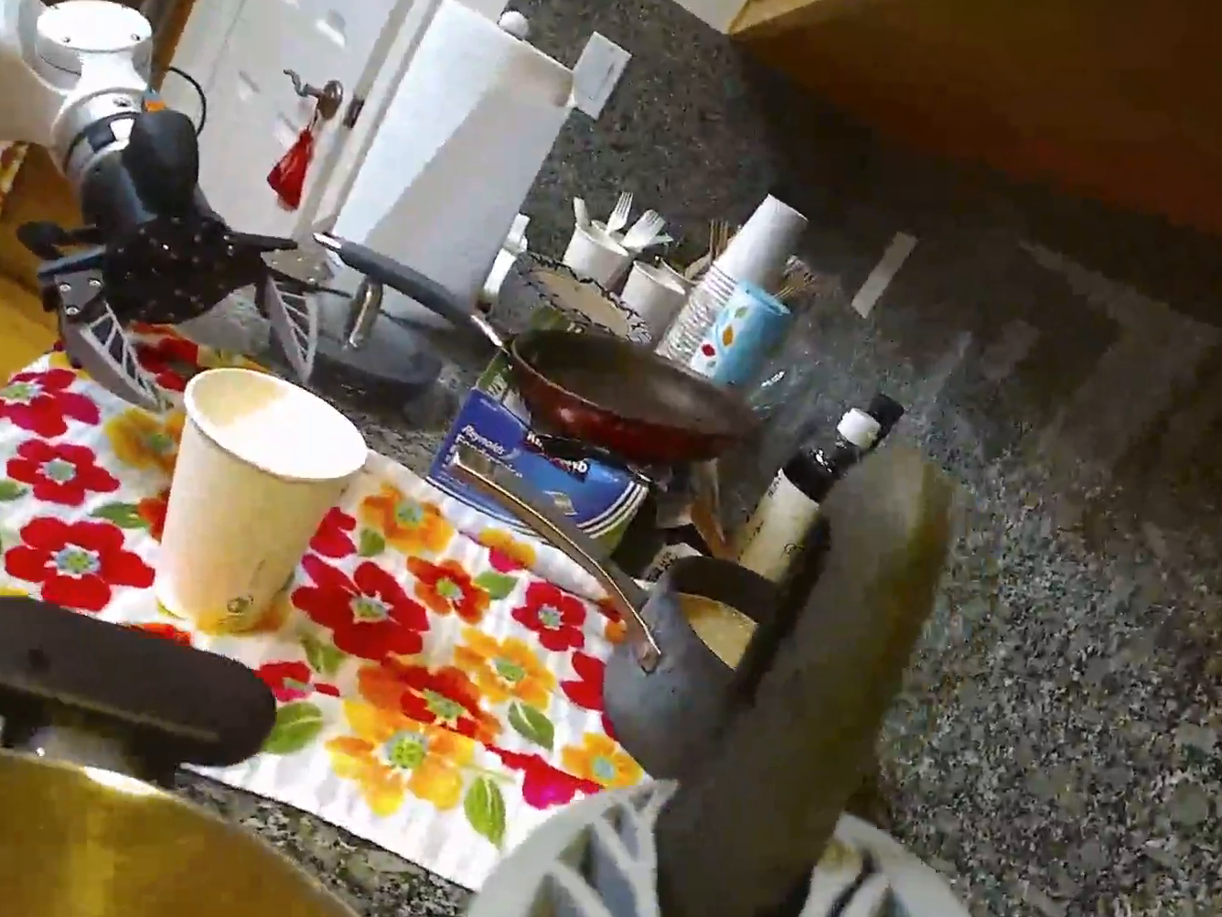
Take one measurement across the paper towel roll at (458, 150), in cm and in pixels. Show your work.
Physical span ~ 15.1 cm
Opposite edges: (386, 114), (530, 186)
Span in the image = sqrt((530 - 386)**2 + (186 - 114)**2) = 161 px
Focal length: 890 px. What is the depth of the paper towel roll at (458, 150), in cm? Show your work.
Distance from the camera = focal length * physical span / span in the image = 890 * 15.1 / 161 = 83.5 cm
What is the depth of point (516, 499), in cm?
50.5
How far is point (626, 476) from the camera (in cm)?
64.9
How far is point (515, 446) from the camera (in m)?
0.621
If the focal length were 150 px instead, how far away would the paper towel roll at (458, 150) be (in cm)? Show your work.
Distance from the camera = focal length * physical span / span in the image = 150 * 15.1 / 161 = 14.1 cm
